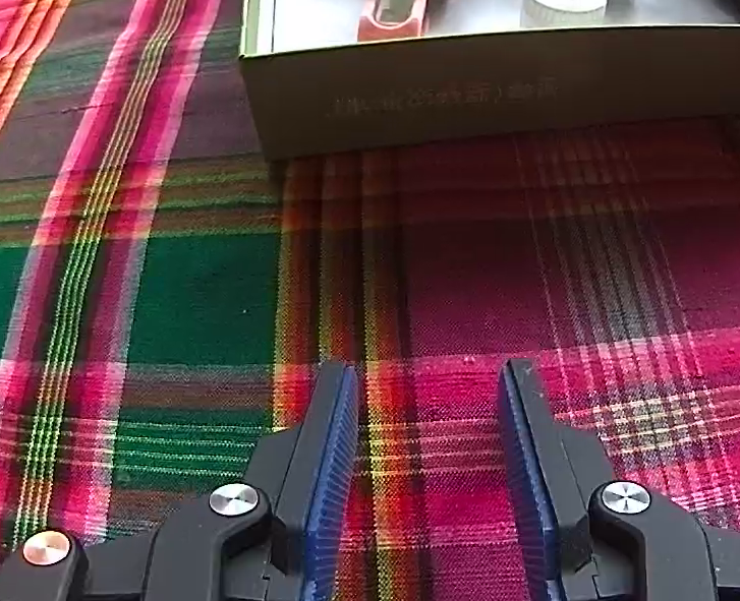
the spot at (25,375) depth from viewpoint (inches): 5.6
lens-to-spot at (493,365) distance (inches): 5.3
farther from viewpoint the spot at (429,590) vs the spot at (470,5): spot at (470,5)
Euclidean distance the spot at (49,295) to the spot at (429,590) (inches): 4.7
the spot at (723,413) z distance from camera (inches): 4.8
the spot at (672,378) range from camera (inches): 5.1
the spot at (49,295) depth value (inches): 6.1
